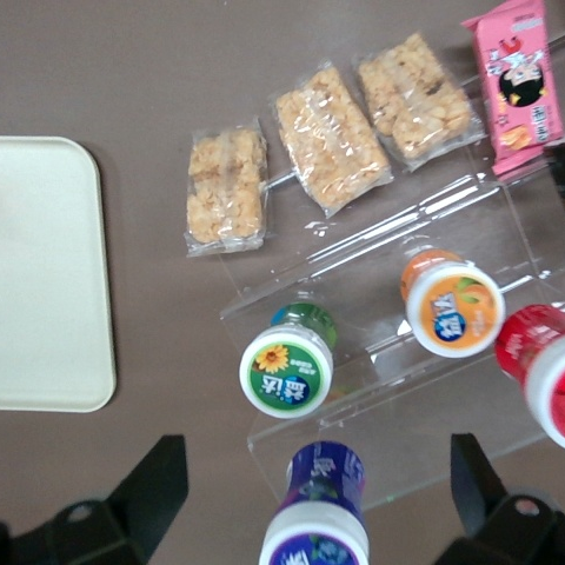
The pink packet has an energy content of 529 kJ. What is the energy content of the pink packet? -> The pink packet has an energy content of 529 kJ.
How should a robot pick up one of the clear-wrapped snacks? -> Gently, to avoid crushing it.
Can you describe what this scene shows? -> A brown-grey surface holds a pale tray on the left and a clear plastic tray or rack on the right. Around the clear one are several small colourful containers with white-rimmed lids, three clear-wrapped crunchy-looking snacks and a pink packet. Two black gripper fingers reach in from the bottom.
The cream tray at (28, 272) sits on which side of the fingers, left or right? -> left
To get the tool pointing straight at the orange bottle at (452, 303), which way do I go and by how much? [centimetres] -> 6.7 to the right; 2.9 up
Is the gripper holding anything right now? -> No, nothing is between its fingers.
